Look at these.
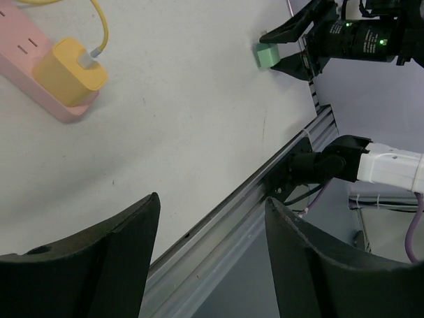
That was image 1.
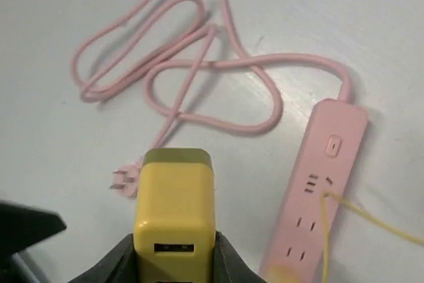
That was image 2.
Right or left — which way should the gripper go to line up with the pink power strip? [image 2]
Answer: Right.
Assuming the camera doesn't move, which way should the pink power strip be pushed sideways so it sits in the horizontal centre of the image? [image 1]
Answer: Right.
